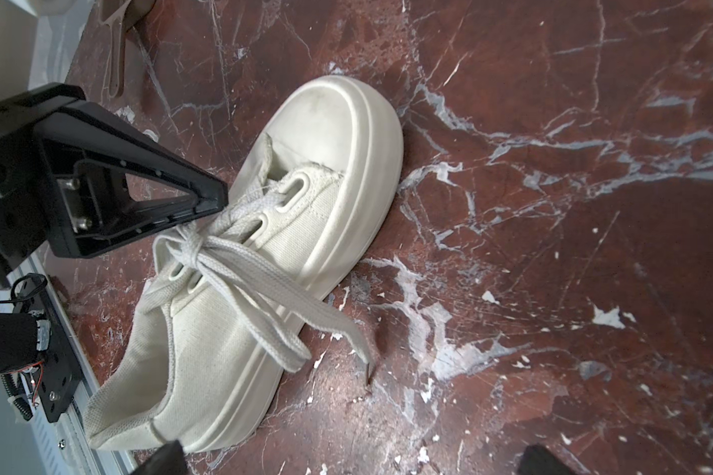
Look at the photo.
### With 2 in more along my pointing direction, would I still be short of the shoe at 247,274? Write 1 for yes and 0 for no.
1

### how far left or right do the fingers have to go to be in line with the shoe at 247,274
I need it in inches.
1.9 left

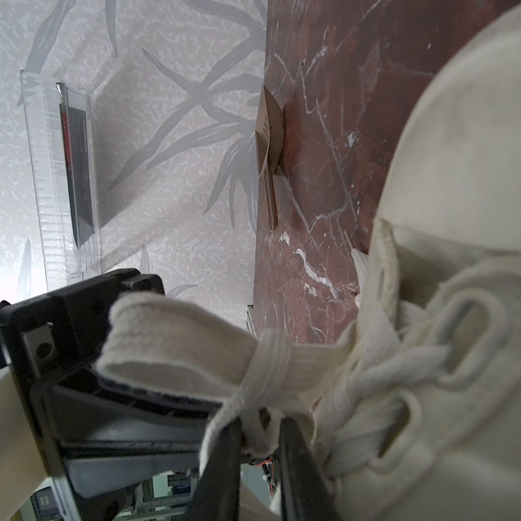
### how far left or right do the fingers have to go to be in line with the shoe at 496,389
I need it in inches.
1.9 right

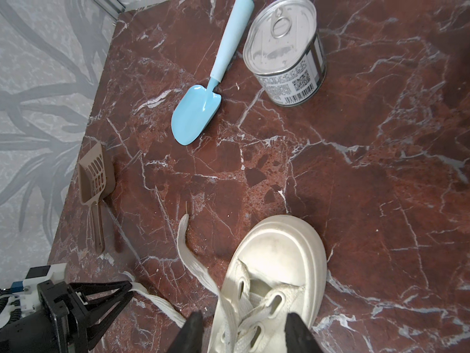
### how far left or right do the fingers have to go to be in line with the silver can at 282,52
I need it in inches.
1.7 right

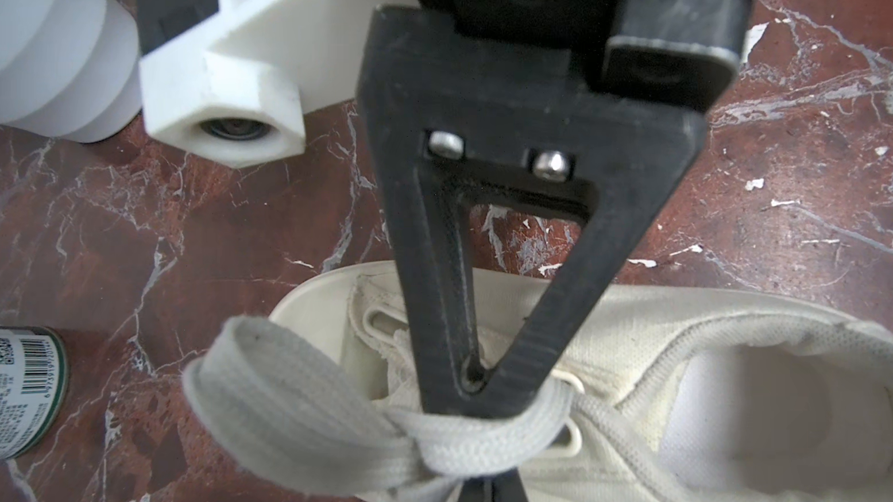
### how far left or right do the fingers have to go to be in line with the shoe at 761,423
I need it in inches.
3.9 right

